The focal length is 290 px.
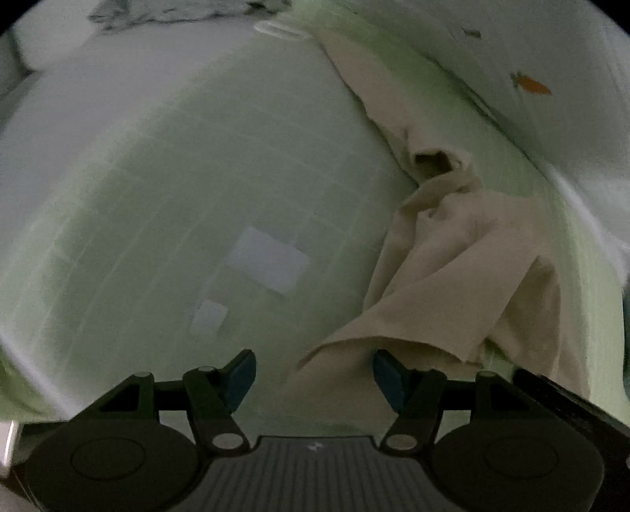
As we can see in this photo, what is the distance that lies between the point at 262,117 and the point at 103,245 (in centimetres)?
19.3

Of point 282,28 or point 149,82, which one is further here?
point 282,28

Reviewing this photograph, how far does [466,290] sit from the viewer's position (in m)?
0.137

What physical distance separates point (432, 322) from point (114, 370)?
0.197 meters

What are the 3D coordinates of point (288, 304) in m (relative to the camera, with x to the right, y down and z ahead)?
(-0.022, 0.023, 0.205)

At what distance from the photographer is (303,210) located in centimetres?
23.5

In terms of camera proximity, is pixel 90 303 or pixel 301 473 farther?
pixel 90 303

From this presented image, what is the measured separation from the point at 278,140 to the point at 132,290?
0.603 feet

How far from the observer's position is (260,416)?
6.71 inches

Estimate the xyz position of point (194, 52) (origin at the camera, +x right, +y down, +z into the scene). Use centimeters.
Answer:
(-16.6, -29.1, 28.0)

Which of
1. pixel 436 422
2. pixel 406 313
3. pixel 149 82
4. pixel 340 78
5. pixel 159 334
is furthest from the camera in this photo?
pixel 340 78

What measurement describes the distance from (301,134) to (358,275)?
0.151 m

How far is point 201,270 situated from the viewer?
195 mm

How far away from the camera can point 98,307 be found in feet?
0.530

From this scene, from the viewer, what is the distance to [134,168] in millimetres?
204

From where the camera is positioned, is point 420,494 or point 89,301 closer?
point 420,494

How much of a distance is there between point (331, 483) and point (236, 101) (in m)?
0.322

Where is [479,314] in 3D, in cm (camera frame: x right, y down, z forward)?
(8.3, 2.2, 13.5)

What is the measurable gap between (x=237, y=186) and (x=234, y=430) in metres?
0.203

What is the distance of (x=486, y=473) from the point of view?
1.59 inches

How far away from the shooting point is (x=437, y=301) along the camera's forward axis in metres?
0.135

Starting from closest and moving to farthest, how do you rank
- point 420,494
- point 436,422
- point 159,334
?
point 420,494 → point 436,422 → point 159,334

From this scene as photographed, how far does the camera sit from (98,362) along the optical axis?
149 millimetres
